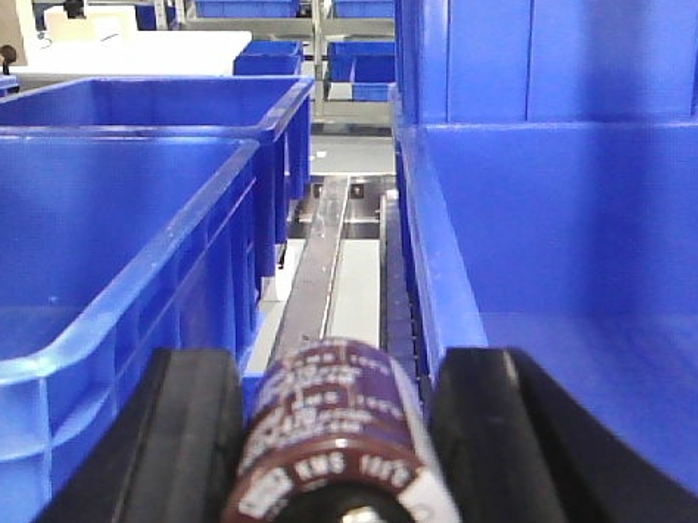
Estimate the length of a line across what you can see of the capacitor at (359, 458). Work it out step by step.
Physical size: about 2.5 cm
Endpoints: (239, 458), (436, 458)
Size in pixels = 436 - 239 = 197 px
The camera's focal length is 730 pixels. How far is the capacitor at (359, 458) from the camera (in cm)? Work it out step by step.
Distance = focal length * physical size / size in pixels = 730 * 2.5 / 197 = 9.3 cm
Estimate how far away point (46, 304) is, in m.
0.648
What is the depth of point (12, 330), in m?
0.614
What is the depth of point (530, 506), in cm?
8.1
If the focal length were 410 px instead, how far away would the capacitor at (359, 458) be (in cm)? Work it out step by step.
Distance = focal length * physical size / size in pixels = 410 * 2.5 / 197 = 5.2 cm
